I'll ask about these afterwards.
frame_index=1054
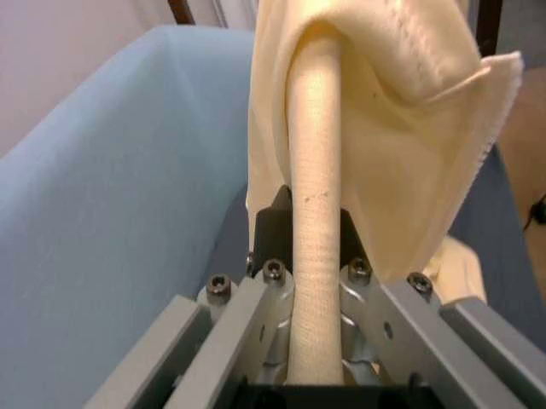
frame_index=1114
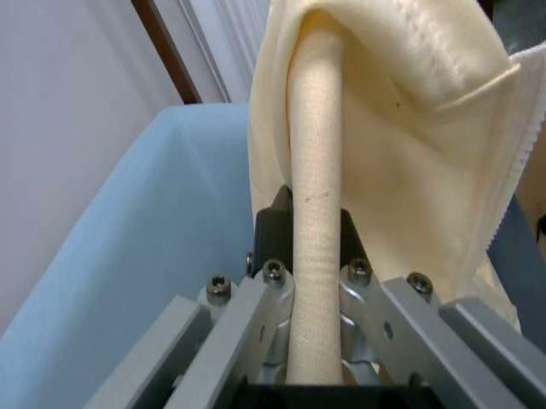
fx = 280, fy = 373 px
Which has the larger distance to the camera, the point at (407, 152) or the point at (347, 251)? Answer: the point at (407, 152)
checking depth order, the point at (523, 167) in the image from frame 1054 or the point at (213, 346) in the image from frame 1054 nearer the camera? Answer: the point at (213, 346) in the image from frame 1054
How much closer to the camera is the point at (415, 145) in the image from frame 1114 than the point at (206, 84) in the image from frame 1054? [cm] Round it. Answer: 54 cm
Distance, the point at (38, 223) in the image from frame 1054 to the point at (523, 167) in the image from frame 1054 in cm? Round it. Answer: 140 cm
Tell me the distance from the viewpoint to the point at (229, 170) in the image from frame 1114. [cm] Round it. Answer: 71 cm
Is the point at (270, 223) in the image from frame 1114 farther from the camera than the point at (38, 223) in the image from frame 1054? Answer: no
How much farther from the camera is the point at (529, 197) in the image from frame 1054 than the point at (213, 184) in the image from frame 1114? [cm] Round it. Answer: 22 cm
